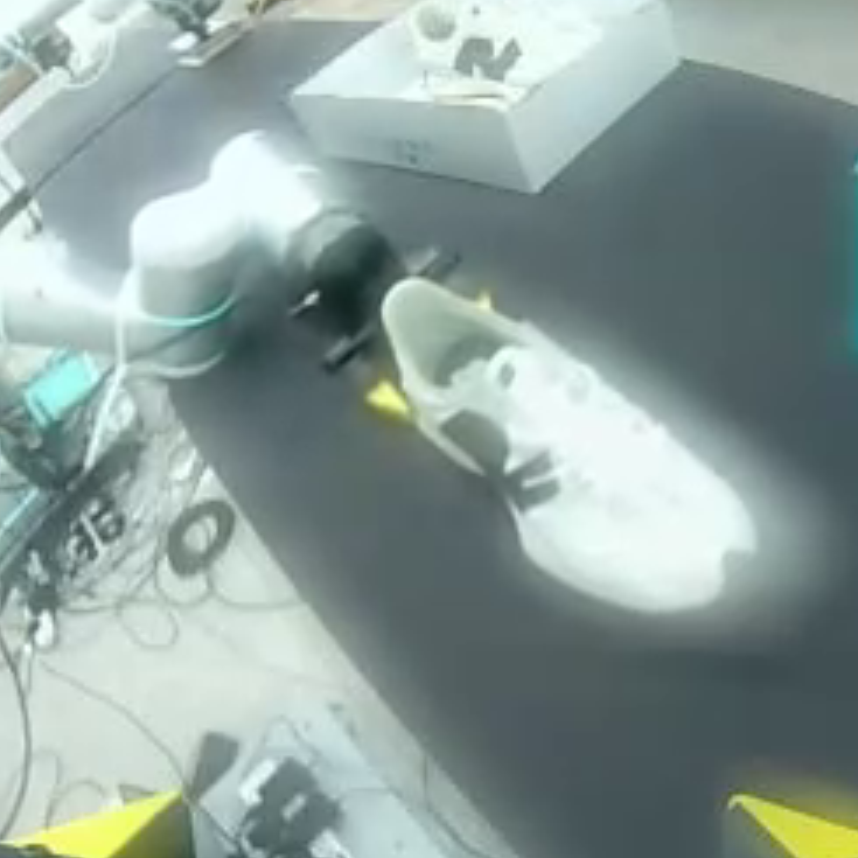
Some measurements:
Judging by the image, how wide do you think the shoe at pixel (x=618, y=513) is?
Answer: 9.7 centimeters.
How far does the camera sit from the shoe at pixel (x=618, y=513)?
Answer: 40.5 centimeters.
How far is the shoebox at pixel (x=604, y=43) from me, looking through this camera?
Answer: 61.7 centimeters.
